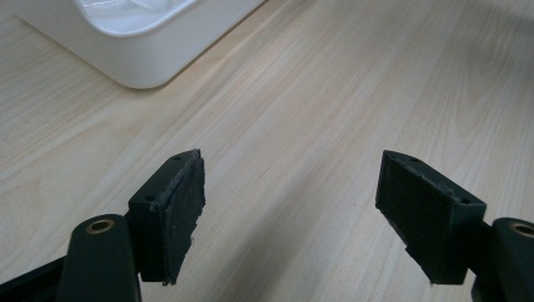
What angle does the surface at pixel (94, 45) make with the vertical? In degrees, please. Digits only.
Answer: 3
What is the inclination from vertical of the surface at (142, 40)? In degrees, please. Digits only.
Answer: 5
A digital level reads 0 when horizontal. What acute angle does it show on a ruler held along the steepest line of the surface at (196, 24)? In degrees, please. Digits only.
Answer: 86
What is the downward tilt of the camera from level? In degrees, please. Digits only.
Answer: 61
